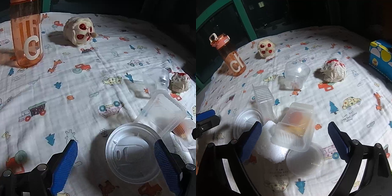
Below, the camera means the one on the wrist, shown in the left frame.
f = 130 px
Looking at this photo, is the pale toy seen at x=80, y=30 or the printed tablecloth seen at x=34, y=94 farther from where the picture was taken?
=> The pale toy.
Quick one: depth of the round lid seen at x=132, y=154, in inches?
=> 7.2 inches.
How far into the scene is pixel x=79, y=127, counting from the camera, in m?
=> 0.208 meters.
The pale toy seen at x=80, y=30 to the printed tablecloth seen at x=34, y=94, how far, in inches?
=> 8.1 inches.
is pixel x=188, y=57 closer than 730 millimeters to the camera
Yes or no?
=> Yes.
